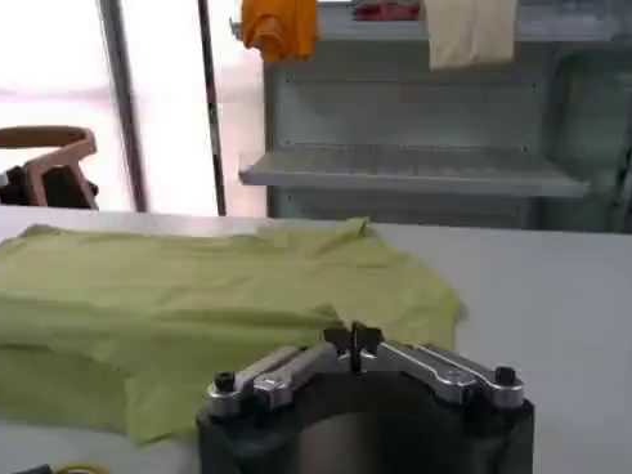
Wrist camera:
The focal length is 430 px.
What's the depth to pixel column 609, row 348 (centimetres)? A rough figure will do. Approximately 32 cm.
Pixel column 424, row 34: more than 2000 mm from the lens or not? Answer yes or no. No.
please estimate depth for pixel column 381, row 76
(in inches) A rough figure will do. Approximately 54 in.
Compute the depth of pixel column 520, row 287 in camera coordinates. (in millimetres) Approximately 411 mm.
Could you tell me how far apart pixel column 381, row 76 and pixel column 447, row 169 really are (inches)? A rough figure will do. Approximately 16 in.
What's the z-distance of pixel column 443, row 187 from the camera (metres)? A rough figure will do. Approximately 1.08 m.
